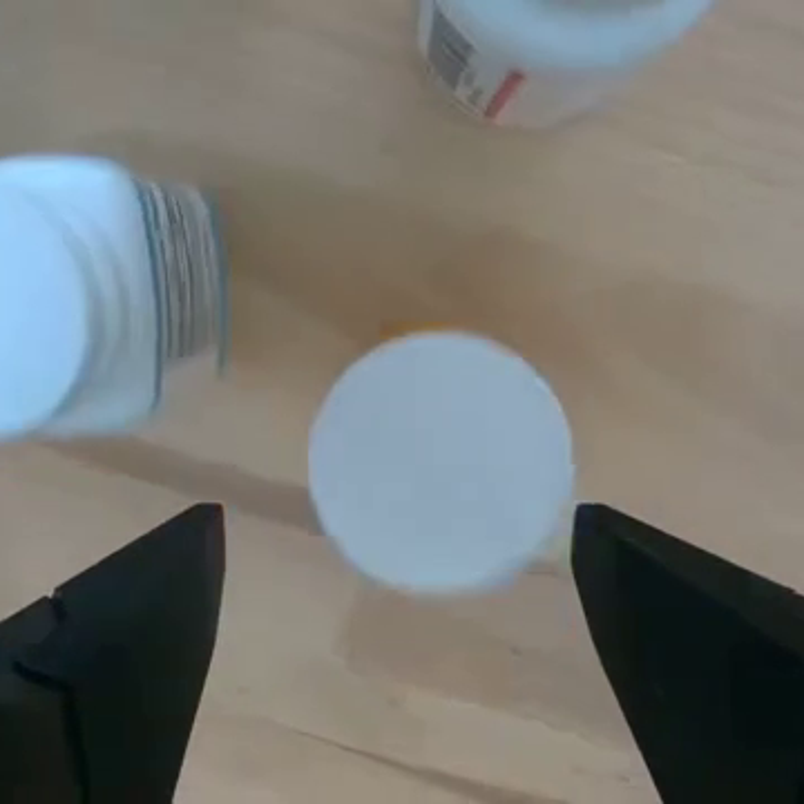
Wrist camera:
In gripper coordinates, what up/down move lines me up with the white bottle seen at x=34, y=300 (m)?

up: 0.03

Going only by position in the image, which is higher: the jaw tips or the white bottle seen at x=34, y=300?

the white bottle seen at x=34, y=300

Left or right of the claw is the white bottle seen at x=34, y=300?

left

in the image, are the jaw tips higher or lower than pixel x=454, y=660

higher

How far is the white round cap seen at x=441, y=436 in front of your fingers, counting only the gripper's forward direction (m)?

0.02

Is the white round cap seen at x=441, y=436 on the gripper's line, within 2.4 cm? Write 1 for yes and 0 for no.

1

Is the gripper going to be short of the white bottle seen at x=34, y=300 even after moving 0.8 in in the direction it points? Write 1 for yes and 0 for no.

0

